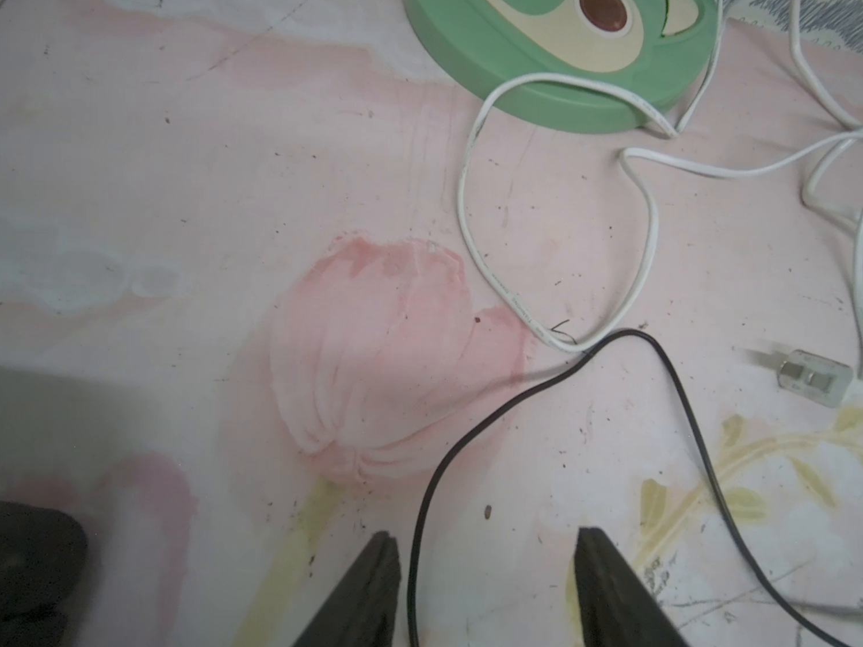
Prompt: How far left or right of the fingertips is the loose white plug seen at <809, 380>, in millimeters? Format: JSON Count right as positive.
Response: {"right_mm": 164}

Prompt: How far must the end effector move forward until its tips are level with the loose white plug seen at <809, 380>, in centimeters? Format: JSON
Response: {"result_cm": 10.3}

